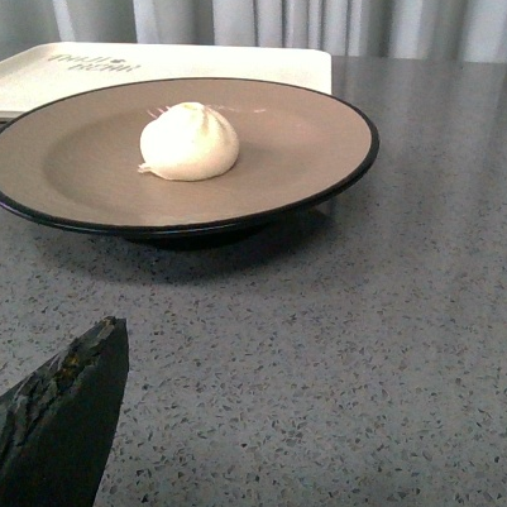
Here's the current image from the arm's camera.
Estimate depth: the bun. [cm]
28.4 centimeters
In the real world, how wide is the bun in cm?
5.8 centimeters
From this vantage point, how far off is the tray in cm?
55.5 centimeters
Find the real distance, not the image one, between the tray @ [29, 81] and the bun @ [189, 140]. [cm]
37.0 centimeters
